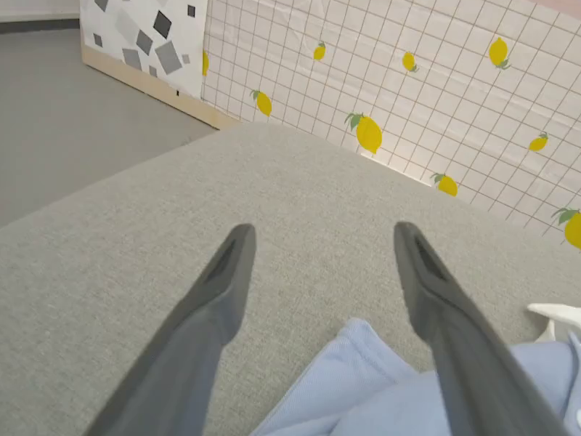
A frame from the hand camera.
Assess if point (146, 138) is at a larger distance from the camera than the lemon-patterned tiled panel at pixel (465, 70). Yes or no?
yes
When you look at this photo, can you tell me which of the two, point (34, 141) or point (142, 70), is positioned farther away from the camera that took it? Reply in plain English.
Point (142, 70) is more distant.
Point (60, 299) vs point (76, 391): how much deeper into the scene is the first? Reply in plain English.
About 3.9 centimetres.
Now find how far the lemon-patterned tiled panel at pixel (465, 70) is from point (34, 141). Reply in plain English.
109.9 centimetres or so.
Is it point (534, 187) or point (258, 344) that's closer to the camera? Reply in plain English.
It's point (258, 344).
